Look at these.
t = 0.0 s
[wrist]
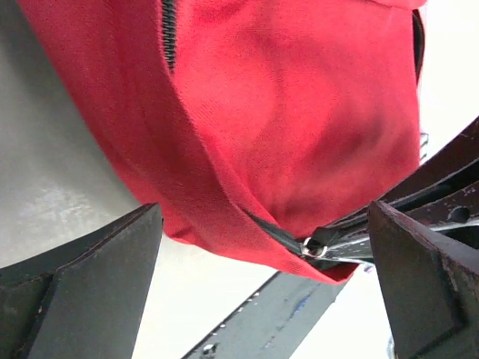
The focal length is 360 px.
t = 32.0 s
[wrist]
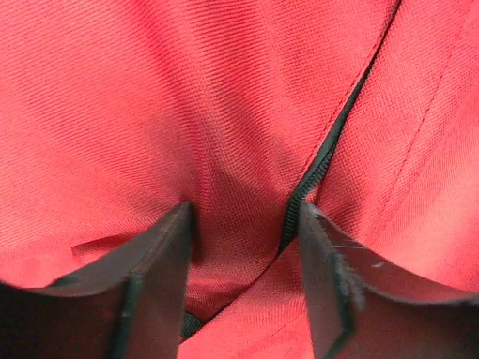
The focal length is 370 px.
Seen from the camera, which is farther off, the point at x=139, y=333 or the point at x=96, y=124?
the point at x=96, y=124
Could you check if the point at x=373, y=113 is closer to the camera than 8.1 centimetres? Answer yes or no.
no
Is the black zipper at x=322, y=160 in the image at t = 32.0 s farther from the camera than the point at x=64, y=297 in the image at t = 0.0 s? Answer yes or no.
yes
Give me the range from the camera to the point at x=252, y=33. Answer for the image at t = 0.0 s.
16.9 centimetres
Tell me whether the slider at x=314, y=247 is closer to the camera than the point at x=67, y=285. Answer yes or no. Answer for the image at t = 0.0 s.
no
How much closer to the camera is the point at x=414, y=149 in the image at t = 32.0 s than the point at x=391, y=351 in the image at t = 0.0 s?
64.9 centimetres
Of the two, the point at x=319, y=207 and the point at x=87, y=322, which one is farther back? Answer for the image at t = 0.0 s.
the point at x=319, y=207
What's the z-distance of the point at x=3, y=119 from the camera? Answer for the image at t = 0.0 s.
15.6 centimetres
